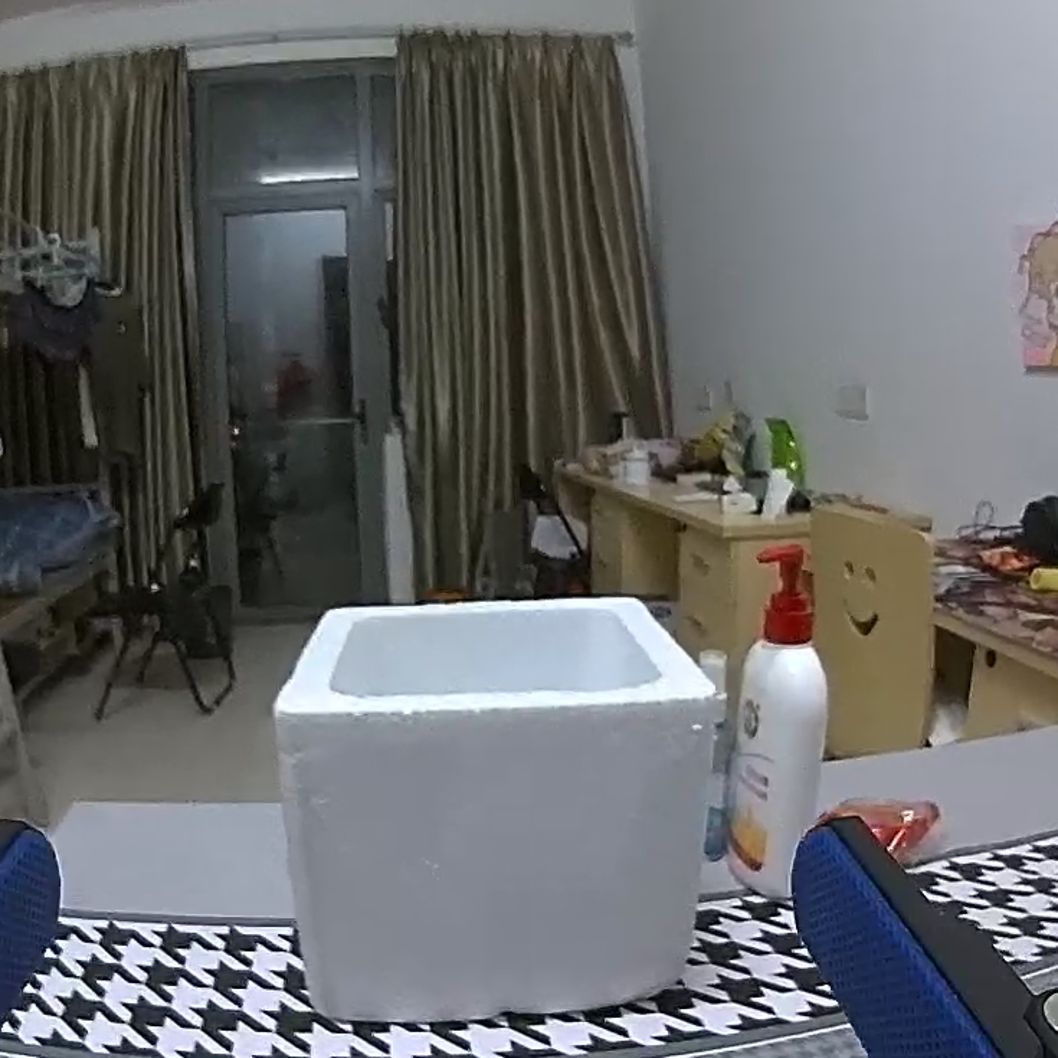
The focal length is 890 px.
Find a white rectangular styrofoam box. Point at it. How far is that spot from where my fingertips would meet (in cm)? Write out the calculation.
Where the fingertips would meet: at (421, 795), depth ≈ 13.1 cm
White rectangular styrofoam box: at (491, 773), depth ≈ 34.0 cm
Forward = object depth − fingertip depth = 34.0 − 13.1 = 20.9 cm
Right of the fingertips ≈ 2.7 cm
Down from the fingertips ≈ 4.7 cm
Total distance = √(forward² + right² + down²) = √(20.9² + 2.7² + 4.7²) = 21.6 cm
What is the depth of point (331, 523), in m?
4.048
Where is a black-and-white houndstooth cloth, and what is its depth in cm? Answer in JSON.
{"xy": [124, 988], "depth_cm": 38.8}
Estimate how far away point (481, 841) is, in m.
0.346
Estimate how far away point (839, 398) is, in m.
2.308
